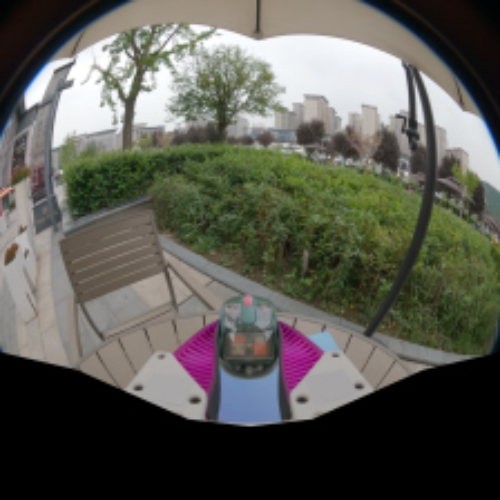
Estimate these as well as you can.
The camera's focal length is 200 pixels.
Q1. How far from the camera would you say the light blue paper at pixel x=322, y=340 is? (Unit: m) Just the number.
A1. 0.367

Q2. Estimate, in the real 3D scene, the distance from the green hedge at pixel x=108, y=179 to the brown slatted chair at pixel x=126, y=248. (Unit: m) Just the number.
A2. 2.446

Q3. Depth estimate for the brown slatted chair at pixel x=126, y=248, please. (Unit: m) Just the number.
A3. 0.716

